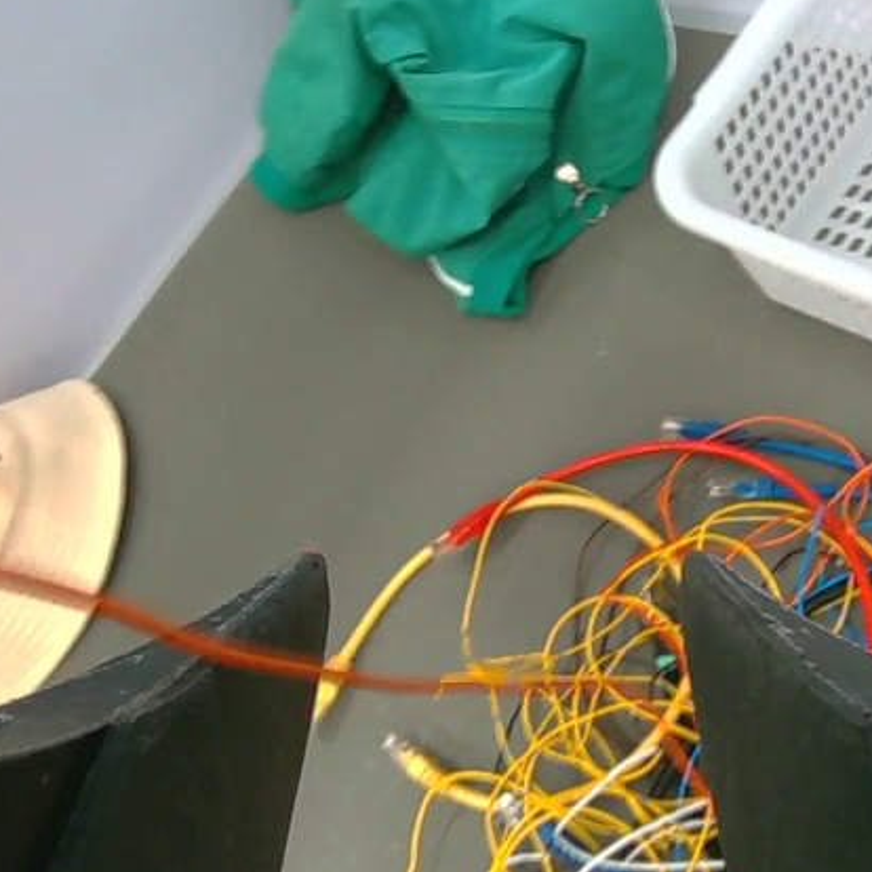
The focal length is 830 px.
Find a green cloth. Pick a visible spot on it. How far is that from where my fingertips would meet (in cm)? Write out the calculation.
Where the fingertips would meet: pixel (503, 572), depth ≈ 14.9 cm
Green cloth: pixel (443, 74), depth ≈ 41.9 cm
Ahead = object depth − fingertip depth = 41.9 − 14.9 = 27.0 cm
Right of the fingertips ≈ -3.8 cm
Down from the fingertips ≈ -21.7 cm
Straight-line distance = √(ahead² + right² + down²) = √(27.0² + (-3.8)² + (-21.7)²) = 34.8 cm
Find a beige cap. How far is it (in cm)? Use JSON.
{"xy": [22, 485], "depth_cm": 50.6}
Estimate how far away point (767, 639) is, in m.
0.10
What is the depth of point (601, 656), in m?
0.39
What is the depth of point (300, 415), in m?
0.52
